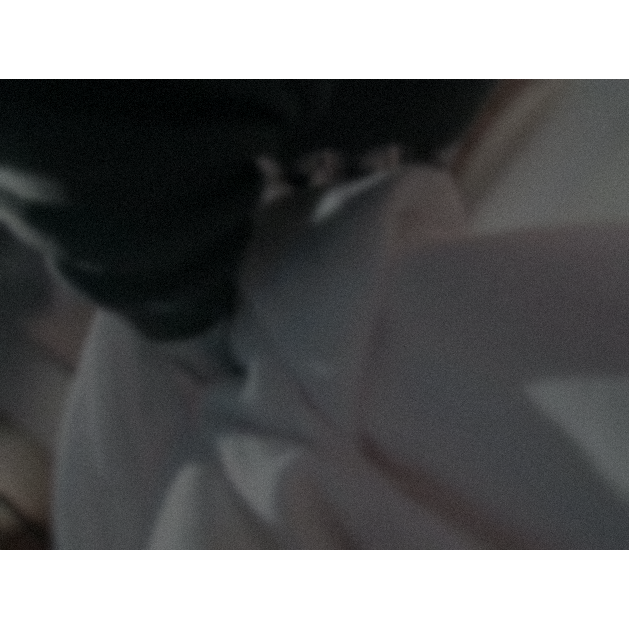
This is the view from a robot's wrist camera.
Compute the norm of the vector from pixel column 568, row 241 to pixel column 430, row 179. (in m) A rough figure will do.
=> 0.03
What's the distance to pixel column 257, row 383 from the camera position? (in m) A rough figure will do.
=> 0.07
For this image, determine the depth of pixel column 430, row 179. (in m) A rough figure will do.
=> 0.08
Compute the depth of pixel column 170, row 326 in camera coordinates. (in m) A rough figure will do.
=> 0.07
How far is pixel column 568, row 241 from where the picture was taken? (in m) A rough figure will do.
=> 0.07
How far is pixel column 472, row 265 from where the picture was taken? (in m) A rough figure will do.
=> 0.07
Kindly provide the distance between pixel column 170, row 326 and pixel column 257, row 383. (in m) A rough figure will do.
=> 0.02
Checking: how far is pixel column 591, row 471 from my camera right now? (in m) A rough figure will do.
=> 0.07
